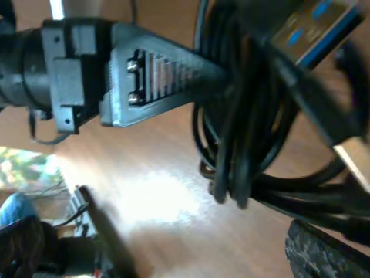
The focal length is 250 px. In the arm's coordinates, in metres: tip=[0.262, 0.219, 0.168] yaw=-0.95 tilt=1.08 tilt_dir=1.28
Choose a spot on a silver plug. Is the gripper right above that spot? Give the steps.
Silver plug: at (360, 167)
Where the gripper would land: (329, 229)
Offset right in the image ≈ 0.058 m
Offset up in the image ≈ 0.020 m
Image right, in the arm's axes = (cos(yaw), sin(yaw)) = (cos(-0.95), sin(-0.95)) = (0.582, -0.813)
Image up, in the arm's axes = (-sin(yaw), cos(yaw)) = (0.813, 0.582)
Move = offset right × image right + offset up × image up = 0.058 × (0.582, -0.813) + 0.020 × (0.813, 0.582) = (0.050, -0.036) m
Goal = tip + move = (0.262, 0.219) + (0.050, -0.036) = (0.312, 0.183) m
Distance to move = √(0.050² + (-0.036)²) = 0.062 m
Lined up (within 0.02 m)? 0.062 ≥ 0.02, so no
